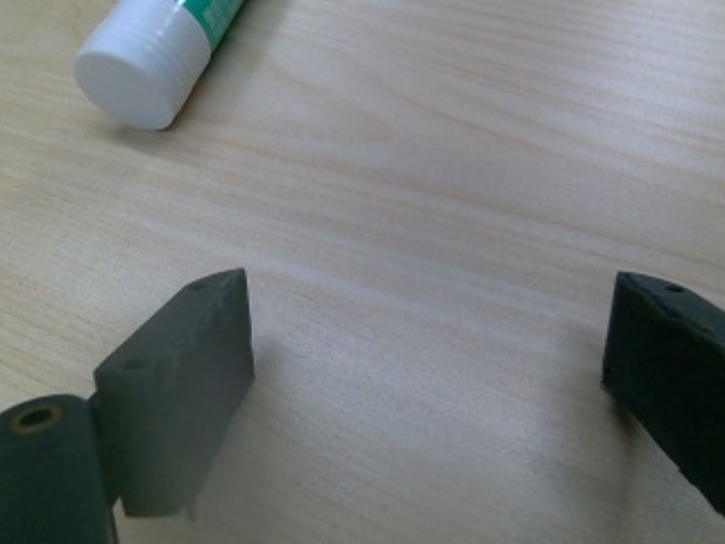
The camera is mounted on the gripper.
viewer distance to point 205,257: 12.2 centimeters
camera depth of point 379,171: 13.3 centimeters
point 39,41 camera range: 16.4 centimeters
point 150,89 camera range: 12.8 centimeters
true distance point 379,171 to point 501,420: 7.1 centimeters
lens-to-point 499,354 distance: 10.7 centimeters
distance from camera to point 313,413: 10.2 centimeters
